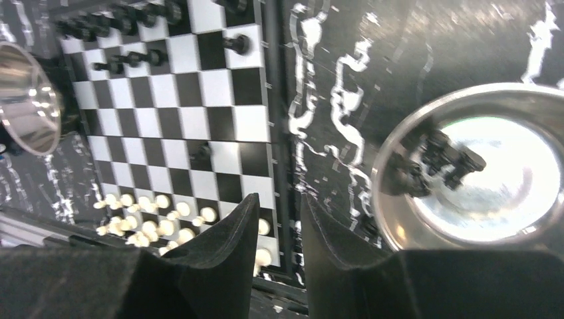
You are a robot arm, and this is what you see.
closer one (the spot at x=28, y=198, the spot at x=213, y=29)	spot at x=213, y=29
the spot at x=288, y=68 distance from viewpoint (inches)	9
the spot at x=96, y=214 vs the spot at x=473, y=239 nearer	spot at x=473, y=239
the spot at x=177, y=64 observed depth (inches)	10
depth to the spot at x=470, y=245 (inches)	8
line length the spot at x=473, y=239 to the spot at x=288, y=68 (inches)	8
real distance the spot at x=177, y=64 to the spot at x=470, y=245 (inches)	11
